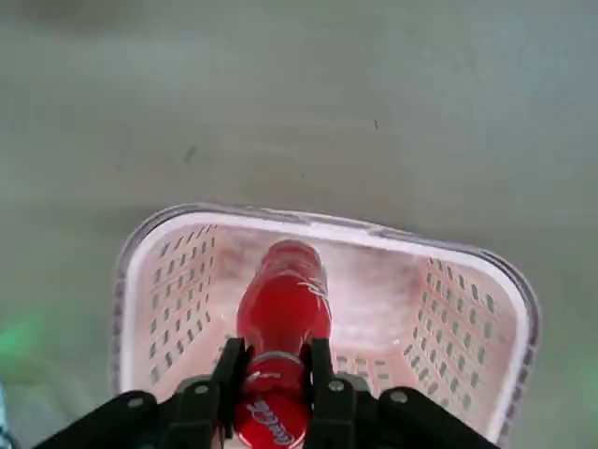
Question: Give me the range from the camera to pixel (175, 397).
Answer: About 106 mm

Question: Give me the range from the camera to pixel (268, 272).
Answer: About 209 mm

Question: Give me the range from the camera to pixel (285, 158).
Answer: About 395 mm

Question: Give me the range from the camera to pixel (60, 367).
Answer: About 483 mm

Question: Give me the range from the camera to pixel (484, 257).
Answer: About 245 mm

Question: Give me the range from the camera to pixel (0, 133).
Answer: About 405 mm

